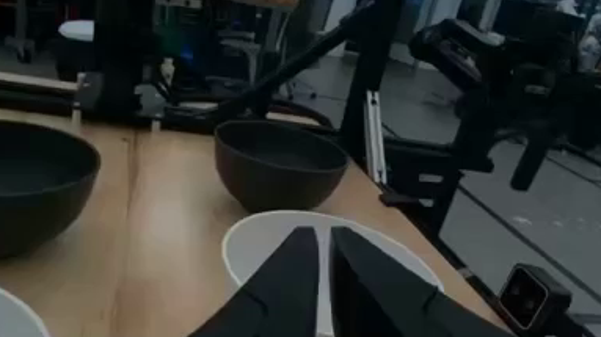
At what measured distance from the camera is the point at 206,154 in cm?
67.4

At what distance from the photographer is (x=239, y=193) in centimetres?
51.8

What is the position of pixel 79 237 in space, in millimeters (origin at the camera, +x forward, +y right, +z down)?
(417, -185, 58)

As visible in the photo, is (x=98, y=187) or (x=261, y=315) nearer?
(x=261, y=315)

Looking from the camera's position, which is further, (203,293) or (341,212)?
(341,212)

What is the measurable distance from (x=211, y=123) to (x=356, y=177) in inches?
9.02

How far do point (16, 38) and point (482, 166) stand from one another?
412.0 centimetres

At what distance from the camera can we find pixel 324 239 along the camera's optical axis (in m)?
0.408

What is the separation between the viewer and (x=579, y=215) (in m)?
3.249

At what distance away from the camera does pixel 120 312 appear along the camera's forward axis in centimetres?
34.8

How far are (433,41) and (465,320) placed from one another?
0.857m

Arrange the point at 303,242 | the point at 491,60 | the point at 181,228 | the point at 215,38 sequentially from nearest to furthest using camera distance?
the point at 303,242 → the point at 181,228 → the point at 491,60 → the point at 215,38

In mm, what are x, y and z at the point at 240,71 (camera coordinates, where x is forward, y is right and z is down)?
(2834, -336, -543)

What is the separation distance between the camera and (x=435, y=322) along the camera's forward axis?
0.066m

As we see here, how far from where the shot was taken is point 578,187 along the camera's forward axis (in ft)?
12.804

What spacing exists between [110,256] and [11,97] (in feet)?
1.324

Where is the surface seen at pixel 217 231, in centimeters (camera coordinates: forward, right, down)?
(48.8, -8.1, 6.1)

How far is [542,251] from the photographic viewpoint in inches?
99.21

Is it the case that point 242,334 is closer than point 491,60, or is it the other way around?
point 242,334

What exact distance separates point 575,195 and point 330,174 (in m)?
3.684

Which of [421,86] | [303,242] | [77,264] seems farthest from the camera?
[421,86]

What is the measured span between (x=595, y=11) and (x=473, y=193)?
2682 millimetres

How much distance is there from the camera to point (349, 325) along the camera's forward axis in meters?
0.089
